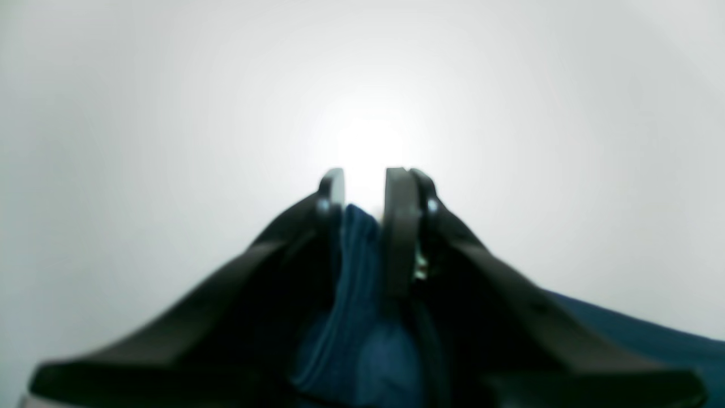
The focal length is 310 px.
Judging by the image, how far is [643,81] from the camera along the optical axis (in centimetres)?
16.3

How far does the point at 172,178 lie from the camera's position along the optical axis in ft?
0.486

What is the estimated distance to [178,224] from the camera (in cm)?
14.3

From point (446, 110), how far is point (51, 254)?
203mm

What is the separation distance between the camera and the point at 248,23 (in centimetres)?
17.2

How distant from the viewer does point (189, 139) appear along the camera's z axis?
15.3 centimetres

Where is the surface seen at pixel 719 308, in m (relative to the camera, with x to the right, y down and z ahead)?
(0.157, 0.045, 0.134)

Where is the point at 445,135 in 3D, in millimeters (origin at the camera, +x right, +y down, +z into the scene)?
(39, -36, 155)

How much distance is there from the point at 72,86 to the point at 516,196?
238mm

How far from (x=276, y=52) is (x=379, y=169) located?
0.087m

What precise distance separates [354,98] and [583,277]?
139 millimetres

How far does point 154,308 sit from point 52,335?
45 mm

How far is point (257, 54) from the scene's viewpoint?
6.55 inches

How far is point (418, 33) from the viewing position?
0.562 feet

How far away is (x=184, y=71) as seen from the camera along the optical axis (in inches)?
6.42

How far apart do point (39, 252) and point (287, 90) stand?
14.0 centimetres

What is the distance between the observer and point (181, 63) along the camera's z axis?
16.4cm

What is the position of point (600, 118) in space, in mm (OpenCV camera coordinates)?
(120, -46, 158)
